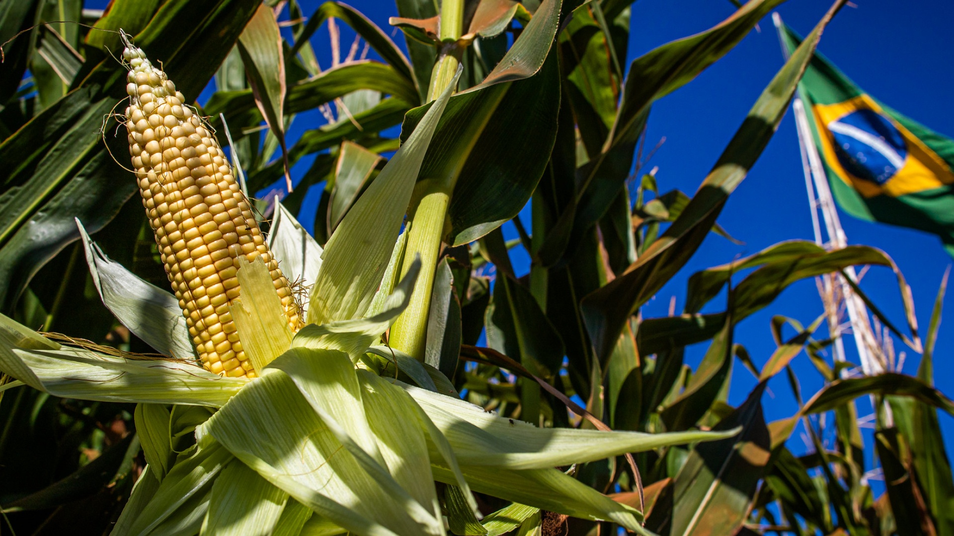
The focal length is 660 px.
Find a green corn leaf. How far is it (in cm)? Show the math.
Position in the image: (531, 439)
Edge pixels: (397, 382), (735, 434)
Apparent span = √((735 - 397)² + (434 - 382)²) = 342 px
Actual span ≈ 15.3 cm
Distance from the camera = focal length × actual span / apparent span = 660 × 15.3 / 342 = 29.5 cm
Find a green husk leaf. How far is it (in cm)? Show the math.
Position in the image: (371, 232)
Edge pixels: (318, 323), (451, 85)
Apparent span = √((451 - 318)² + (323 - 85)²) = 273 px
Actual span ≈ 14.3 cm
Distance from the camera = focal length × actual span / apparent span = 660 × 14.3 / 273 = 34.6 cm
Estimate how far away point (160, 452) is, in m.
0.346
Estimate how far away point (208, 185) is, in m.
0.381
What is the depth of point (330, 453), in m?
0.304
